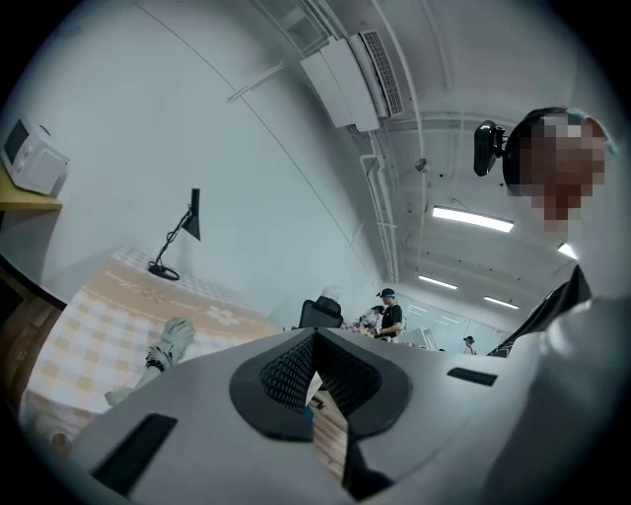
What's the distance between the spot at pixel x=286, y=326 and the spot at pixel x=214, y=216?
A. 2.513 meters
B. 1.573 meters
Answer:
B. 1.573 meters
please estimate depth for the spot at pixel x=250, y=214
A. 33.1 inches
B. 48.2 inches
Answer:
B. 48.2 inches
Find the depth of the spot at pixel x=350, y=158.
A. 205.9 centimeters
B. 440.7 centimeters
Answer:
A. 205.9 centimeters
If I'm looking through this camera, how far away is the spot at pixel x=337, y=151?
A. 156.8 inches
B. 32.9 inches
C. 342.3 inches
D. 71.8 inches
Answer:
D. 71.8 inches
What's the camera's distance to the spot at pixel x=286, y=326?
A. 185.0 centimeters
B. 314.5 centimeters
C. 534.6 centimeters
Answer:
A. 185.0 centimeters
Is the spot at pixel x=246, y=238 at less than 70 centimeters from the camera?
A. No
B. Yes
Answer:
A. No
